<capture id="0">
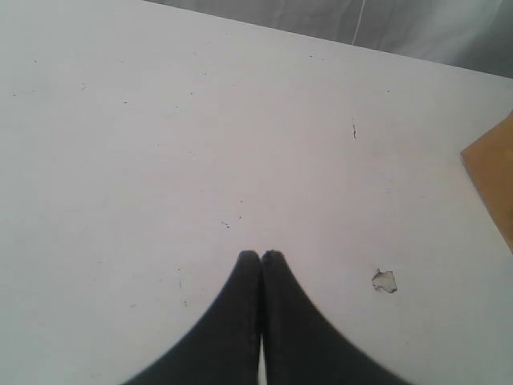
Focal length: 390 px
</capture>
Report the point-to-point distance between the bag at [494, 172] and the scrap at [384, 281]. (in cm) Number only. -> 17.7
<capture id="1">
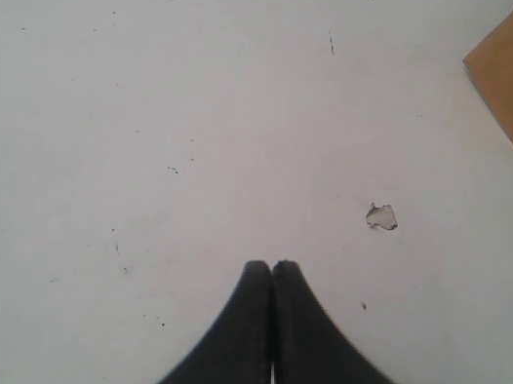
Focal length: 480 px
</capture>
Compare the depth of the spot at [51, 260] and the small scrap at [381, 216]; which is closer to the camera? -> spot at [51, 260]
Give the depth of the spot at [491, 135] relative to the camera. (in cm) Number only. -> 39.2
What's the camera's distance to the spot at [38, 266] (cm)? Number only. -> 26.2
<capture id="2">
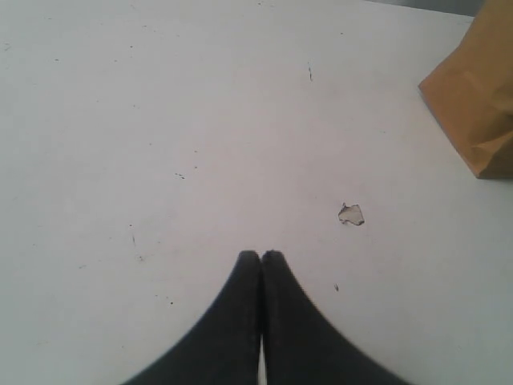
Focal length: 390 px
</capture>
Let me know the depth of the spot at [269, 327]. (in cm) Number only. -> 8.0
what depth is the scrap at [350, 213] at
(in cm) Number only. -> 31.6
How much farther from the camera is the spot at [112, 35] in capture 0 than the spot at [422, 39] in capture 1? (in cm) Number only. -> 9.3
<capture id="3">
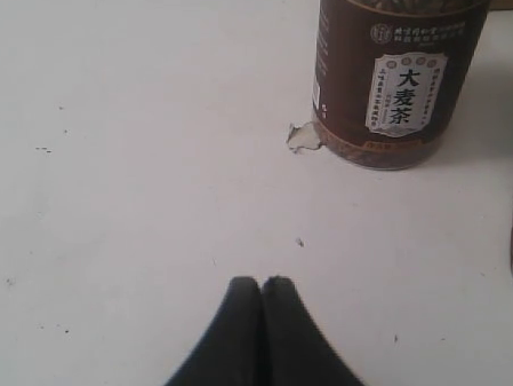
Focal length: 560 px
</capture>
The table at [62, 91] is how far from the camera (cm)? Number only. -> 33.8
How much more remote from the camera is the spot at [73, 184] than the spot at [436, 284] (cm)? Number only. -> 3.9
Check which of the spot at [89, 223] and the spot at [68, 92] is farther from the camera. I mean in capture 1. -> spot at [68, 92]
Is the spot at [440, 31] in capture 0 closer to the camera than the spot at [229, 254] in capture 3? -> No.
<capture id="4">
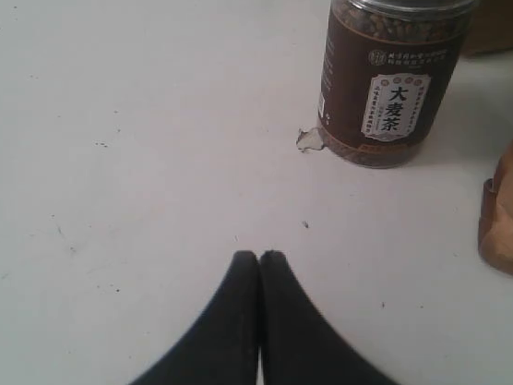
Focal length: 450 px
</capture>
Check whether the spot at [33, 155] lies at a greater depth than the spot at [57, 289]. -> Yes.
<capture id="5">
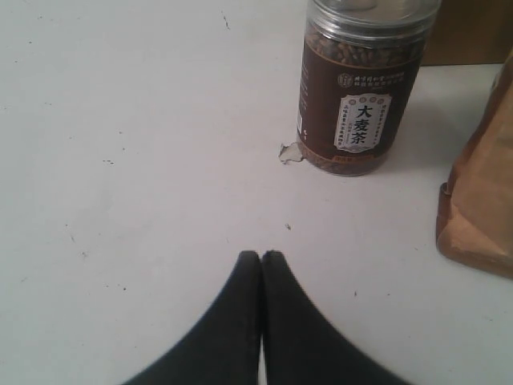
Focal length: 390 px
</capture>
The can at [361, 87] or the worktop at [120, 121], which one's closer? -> can
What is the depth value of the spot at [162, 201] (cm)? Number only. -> 28.1
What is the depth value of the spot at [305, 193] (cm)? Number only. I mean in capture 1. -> 32.1
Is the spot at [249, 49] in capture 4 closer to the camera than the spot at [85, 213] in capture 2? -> No.
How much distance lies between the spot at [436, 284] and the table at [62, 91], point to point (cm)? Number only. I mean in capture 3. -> 23.7
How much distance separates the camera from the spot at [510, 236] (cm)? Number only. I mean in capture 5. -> 22.0
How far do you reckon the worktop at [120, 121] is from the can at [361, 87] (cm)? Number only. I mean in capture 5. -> 20.9
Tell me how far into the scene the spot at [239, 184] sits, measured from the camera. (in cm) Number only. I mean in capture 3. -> 29.1
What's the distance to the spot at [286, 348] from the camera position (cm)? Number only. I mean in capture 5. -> 6.9
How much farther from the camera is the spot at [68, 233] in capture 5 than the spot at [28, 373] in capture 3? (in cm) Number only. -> 3.6
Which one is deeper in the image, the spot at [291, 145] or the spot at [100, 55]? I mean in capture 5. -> spot at [100, 55]
